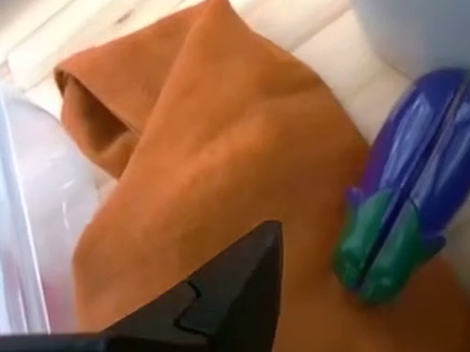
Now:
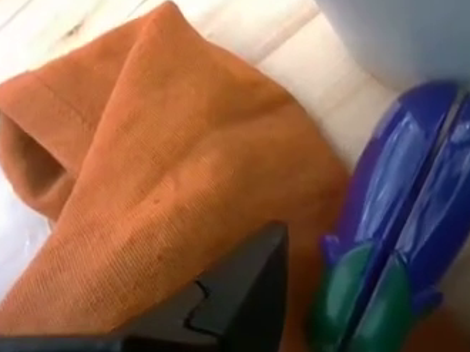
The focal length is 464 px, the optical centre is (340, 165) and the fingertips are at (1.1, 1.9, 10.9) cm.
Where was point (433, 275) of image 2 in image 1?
[439, 222]
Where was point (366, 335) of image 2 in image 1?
[383, 264]
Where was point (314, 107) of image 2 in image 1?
[338, 91]
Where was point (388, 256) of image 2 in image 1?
[402, 205]
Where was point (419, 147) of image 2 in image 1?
[429, 123]
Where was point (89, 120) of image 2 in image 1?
[149, 90]
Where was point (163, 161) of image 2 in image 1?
[216, 123]
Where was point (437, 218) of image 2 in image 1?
[444, 179]
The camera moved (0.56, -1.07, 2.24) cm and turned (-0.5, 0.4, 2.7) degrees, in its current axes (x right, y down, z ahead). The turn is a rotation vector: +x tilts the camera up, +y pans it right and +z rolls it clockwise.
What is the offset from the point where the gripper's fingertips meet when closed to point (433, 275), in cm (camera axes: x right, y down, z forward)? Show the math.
Match in image 1: (439, 222)
Lens distortion: small
Corrected for the turn = (439, 222) rotated by (0.5, -0.4, -2.7) degrees = (438, 213)
Parallax in y = 213 − 275 = -62 px
Pixels from centre = 213 − 165 = 48 px
Depth = (focal length × move down − pixels from centre × move ahead) ÷ parallax = (464 × (-1.07) − 48 × 2.24) ÷ (-62) = (-496.48 − 107.52) ÷ (-62) = -604 ÷ (-62) = 9.7 cm
Right of the camera = (x − centre x) × depth ÷ focal length = (433 − 340) × 9.7 ÷ 464 = 1.9 cm
Down from the camera = (y − centre y) × depth ÷ focal length = (275 − 165) × 9.7 ÷ 464 = 2.3 cm
From the fingertips = (right, down, depth) − fingertips = (1.9, 2.3, 9.7) − (1.1, 1.9, 10.9) = (0.8, 0.4, -1.2) cm
Between the fingers? yes
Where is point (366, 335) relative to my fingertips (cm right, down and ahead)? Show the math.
Match in image 1: (383, 264)
Lens distortion: small
Corrected for the turn = (383, 264) rotated by (0.5, -0.4, -2.7) degrees = (384, 258)
Parallax in y = 258 − 335 = -77 px
Pixels from centre = 258 − 165 = 93 px
Depth = (focal length × move down − pixels from centre × move ahead) ÷ parallax = (464 × (-1.07) − 93 × 2.24) ÷ (-77) = (-496.48 − 208.32) ÷ (-77) = -704.8 ÷ (-77) = 9.2 cm
Right of the camera = (x − centre x) × depth ÷ focal length = (366 − 340) × 9.2 ÷ 464 = 0.5 cm
Down from the camera = (y − centre y) × depth ÷ focal length = (335 − 165) × 9.2 ÷ 464 = 3.4 cm
From the fingertips = (right, down, depth) − fingertips = (0.5, 3.4, 9.2) − (1.1, 1.9, 10.9) = (-0.6, 1.5, -1.7) cm
Between the fingers? yes
